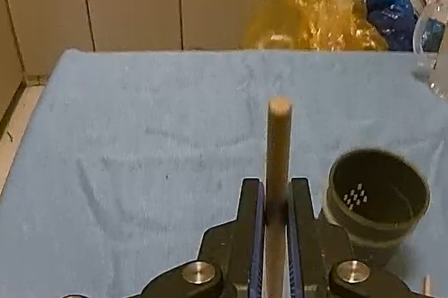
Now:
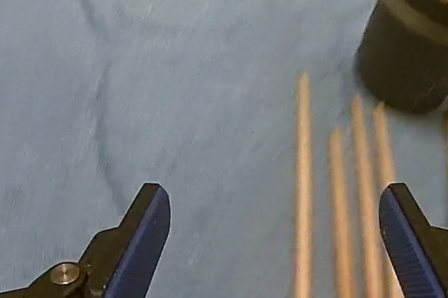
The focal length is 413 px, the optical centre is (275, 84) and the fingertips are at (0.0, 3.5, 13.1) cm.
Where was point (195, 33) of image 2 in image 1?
[182, 228]
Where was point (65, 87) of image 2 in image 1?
[84, 275]
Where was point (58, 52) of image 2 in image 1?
[72, 246]
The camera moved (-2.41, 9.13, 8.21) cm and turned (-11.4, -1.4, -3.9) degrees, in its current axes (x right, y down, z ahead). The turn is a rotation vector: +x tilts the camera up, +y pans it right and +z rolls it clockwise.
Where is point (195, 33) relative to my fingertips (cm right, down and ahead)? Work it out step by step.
Same point in image 1: (182, 228)
Lens distortion: too large to triangulate
Depth by eye ≈ 30.6 cm
Right of the camera = (x − centre x) × depth ÷ focal length = (195 − 275) × 30.6 ÷ 413 = -5.9 cm
Down from the camera = (y − centre y) × depth ÷ focal length = (33 − 84) × 30.6 ÷ 413 = -3.8 cm
Offset = (right, down, depth) − fingertips = (-5.9, -3.8, 30.6) − (0.0, 3.5, 13.1) = (-5.9, -7.3, 17.5) cm
Between the fingers? no
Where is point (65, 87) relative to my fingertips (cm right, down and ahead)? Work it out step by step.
Same point in image 1: (84, 275)
Lens distortion: too large to triangulate
Depth by eye ≈ 25.5 cm
Right of the camera ≈ -14.3 cm
Down from the camera ≈ 0.2 cm
Offset = (right, down, depth) − fingertips = (-14.3, 0.2, 25.5) − (0.0, 3.5, 13.1) = (-14.3, -3.3, 12.4) cm
Between the fingers? no
